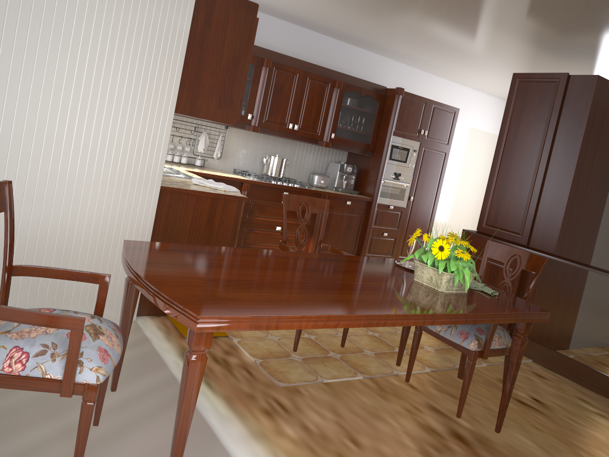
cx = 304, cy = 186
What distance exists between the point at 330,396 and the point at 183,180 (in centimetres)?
181

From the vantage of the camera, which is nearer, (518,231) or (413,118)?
(518,231)

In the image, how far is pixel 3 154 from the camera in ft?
7.09

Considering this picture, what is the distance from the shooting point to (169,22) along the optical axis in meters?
2.87

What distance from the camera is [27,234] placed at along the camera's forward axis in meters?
2.35

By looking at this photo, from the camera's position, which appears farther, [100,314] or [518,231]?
[518,231]

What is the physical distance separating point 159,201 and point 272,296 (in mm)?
1769

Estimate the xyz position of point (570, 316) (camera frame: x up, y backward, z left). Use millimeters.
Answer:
(-1071, -4339, -2197)

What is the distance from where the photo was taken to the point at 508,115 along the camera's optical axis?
451cm

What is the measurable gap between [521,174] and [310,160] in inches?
92.2

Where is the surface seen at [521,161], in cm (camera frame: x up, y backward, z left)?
(21, -435, -180)

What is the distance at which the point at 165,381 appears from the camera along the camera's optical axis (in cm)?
251

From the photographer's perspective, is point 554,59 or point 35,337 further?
point 554,59

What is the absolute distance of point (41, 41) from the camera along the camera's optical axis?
7.23 ft

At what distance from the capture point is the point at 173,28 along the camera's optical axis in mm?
2904

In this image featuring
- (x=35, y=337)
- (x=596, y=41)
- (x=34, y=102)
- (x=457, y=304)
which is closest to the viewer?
(x=35, y=337)

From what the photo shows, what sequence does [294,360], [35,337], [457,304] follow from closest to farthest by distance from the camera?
1. [35,337]
2. [457,304]
3. [294,360]

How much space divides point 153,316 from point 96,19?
1.79 meters

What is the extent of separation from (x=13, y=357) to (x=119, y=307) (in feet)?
5.67

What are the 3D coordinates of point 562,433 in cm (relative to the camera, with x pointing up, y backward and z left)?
(-133, -283, -139)

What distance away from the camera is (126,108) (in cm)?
272

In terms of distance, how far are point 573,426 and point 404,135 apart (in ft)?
11.4

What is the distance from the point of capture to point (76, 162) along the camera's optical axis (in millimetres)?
2506
